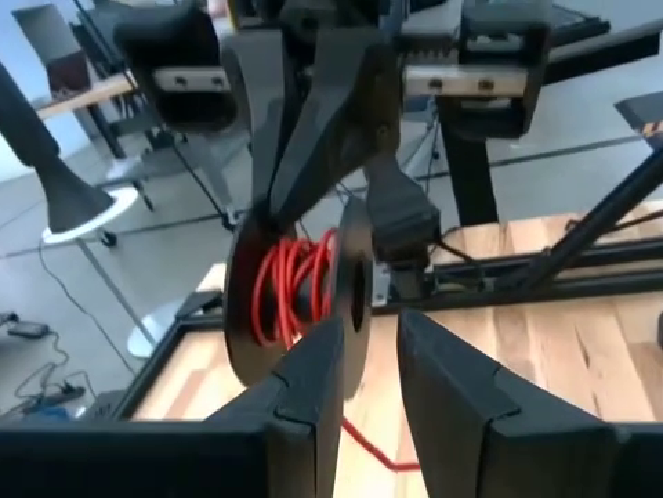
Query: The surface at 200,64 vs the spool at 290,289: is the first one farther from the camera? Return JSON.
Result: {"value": true}
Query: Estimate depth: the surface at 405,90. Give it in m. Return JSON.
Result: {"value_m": 0.188}
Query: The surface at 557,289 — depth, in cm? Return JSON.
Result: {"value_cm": 50.9}
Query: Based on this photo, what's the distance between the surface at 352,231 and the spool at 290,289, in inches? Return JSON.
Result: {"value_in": 1.1}
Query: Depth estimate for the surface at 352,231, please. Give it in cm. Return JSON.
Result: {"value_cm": 14.5}
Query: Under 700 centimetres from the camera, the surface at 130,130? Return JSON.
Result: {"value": true}
